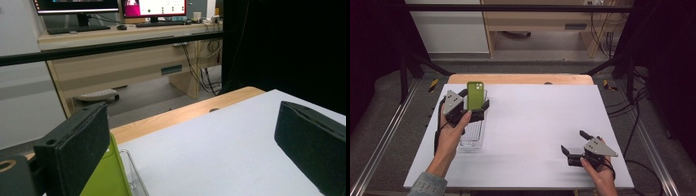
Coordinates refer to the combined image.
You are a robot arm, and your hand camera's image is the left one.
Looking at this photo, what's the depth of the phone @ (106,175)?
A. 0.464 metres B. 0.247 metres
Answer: B. 0.247 metres
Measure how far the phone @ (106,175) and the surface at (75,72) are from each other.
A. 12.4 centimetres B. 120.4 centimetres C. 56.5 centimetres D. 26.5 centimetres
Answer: B. 120.4 centimetres
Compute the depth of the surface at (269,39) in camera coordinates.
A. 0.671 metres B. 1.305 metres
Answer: B. 1.305 metres
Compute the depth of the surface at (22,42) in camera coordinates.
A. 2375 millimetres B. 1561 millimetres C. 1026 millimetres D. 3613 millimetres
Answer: C. 1026 millimetres
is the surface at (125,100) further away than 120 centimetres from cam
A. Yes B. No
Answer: A. Yes
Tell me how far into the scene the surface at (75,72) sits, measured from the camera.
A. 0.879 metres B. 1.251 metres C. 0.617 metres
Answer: B. 1.251 metres
